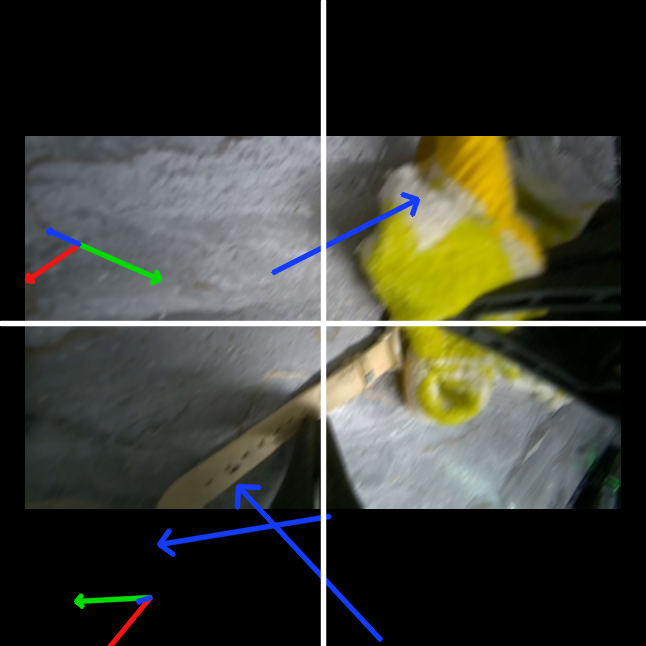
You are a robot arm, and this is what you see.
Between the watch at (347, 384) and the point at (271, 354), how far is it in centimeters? 4.0 centimeters.
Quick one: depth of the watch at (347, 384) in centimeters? 10.3 centimeters.
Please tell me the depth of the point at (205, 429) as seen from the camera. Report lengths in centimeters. 8.0 centimeters.
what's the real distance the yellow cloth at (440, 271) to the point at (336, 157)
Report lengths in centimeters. 7.5 centimeters.
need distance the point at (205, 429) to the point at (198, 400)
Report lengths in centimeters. 1.1 centimeters.
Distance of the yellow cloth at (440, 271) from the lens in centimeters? 7.8 centimeters.
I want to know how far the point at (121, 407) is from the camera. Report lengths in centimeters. 6.9 centimeters.
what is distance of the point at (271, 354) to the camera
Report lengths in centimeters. 9.1 centimeters.
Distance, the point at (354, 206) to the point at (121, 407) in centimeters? 12.5 centimeters.
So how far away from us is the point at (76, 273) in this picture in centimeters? 6.5 centimeters.
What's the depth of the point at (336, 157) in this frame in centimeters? 10.6 centimeters.
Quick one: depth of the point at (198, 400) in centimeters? 7.9 centimeters.
